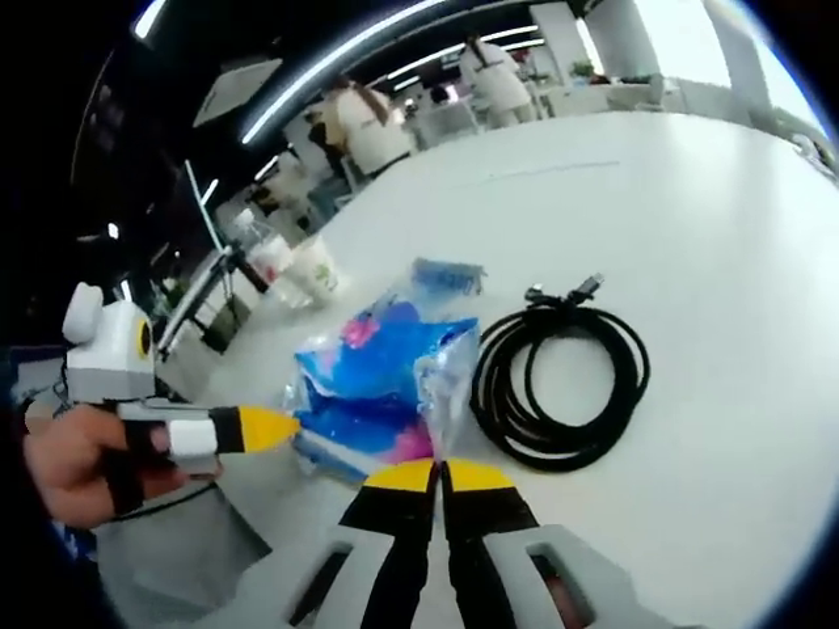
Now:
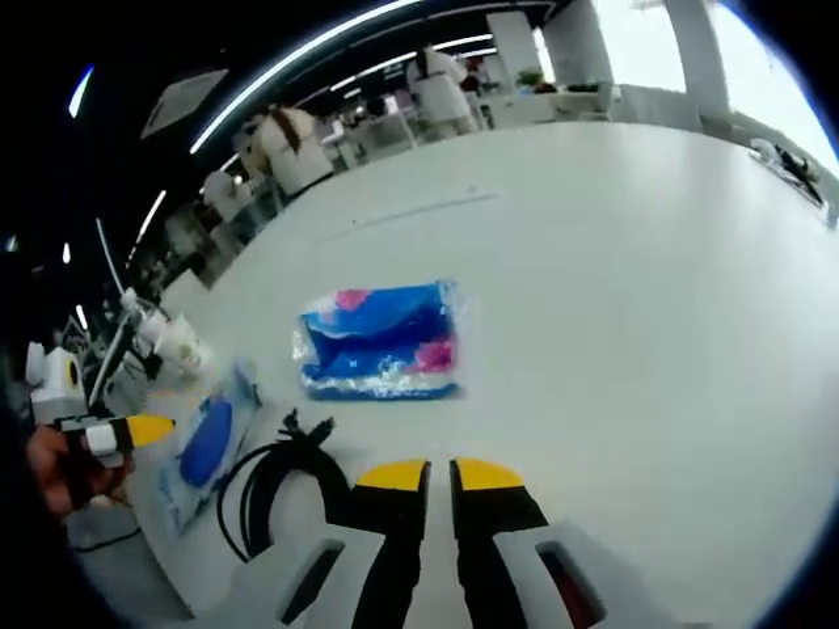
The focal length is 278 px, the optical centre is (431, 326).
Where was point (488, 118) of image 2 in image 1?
[548, 107]
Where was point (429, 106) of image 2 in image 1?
[492, 95]
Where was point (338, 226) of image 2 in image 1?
[469, 179]
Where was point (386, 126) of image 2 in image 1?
[452, 113]
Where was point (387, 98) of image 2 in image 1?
[447, 87]
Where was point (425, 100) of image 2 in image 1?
[487, 89]
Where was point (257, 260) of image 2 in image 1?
[370, 212]
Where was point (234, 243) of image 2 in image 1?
[294, 227]
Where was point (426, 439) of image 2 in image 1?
[659, 293]
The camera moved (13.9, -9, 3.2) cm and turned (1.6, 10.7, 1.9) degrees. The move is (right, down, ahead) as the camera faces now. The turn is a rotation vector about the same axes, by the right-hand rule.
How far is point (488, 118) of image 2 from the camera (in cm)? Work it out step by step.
In image 1: (548, 107)
Lens distortion: too large to triangulate
Depth ≈ 219.4 cm
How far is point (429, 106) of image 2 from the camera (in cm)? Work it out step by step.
In image 1: (492, 95)
Lens distortion: too large to triangulate
Depth ≈ 191.1 cm
